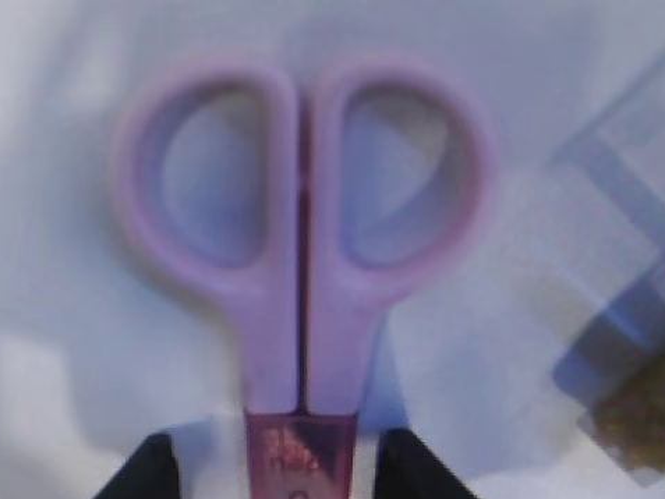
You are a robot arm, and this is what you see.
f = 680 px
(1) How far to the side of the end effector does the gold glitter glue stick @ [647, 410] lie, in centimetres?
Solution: For the gold glitter glue stick @ [647, 410]: 5.6 centimetres to the right.
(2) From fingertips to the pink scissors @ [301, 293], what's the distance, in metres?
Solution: Around 0.033 metres to the pink scissors @ [301, 293].
